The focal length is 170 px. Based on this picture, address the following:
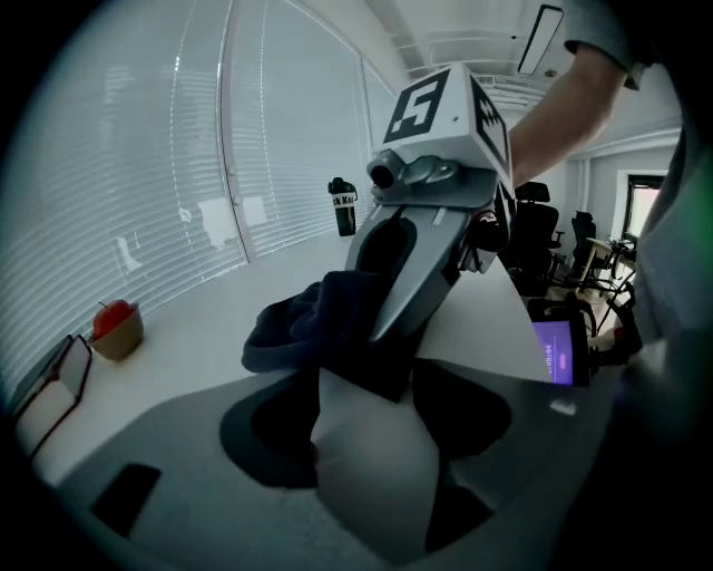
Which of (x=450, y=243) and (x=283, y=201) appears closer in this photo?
(x=450, y=243)

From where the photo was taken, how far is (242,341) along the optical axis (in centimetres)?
15.7

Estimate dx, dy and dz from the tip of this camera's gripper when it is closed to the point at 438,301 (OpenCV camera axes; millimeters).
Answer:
(49, -40, 4)

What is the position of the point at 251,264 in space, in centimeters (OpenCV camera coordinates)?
(-33.5, -5.6, 46.3)

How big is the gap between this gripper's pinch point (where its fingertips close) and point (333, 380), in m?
0.035

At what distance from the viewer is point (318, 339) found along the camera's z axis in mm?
91

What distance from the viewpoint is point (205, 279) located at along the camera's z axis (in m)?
0.408

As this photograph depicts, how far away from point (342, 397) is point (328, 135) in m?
1.126

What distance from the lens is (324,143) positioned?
74.3 cm

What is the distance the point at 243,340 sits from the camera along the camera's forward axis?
159 mm

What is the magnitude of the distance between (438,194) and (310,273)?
10.52 inches

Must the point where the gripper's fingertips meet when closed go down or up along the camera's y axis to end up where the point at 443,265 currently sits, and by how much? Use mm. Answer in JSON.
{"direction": "up", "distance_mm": 64}

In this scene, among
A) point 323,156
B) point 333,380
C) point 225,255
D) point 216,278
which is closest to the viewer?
point 333,380

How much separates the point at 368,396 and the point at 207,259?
0.582 m

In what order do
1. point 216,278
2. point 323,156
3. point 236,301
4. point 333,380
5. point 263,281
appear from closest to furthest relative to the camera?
point 333,380 → point 236,301 → point 263,281 → point 216,278 → point 323,156

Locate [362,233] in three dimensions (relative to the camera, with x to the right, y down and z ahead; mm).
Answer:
(2, -45, 150)

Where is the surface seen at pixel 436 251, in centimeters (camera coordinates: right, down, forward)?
(5.0, -2.1, 10.3)

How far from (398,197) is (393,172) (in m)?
0.021

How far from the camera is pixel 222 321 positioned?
0.192 meters

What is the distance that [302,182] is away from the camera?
2.226 ft

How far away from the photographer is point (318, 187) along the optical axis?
2.514ft

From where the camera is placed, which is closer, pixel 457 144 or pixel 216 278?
pixel 457 144

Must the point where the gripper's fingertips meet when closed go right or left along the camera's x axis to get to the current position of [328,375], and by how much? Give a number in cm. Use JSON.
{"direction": "left", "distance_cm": 3.3}

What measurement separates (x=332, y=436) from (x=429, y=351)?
0.314ft

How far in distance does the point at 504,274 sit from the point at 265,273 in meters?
0.475

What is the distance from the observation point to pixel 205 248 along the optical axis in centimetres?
39.8

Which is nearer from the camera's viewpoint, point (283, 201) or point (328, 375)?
point (328, 375)
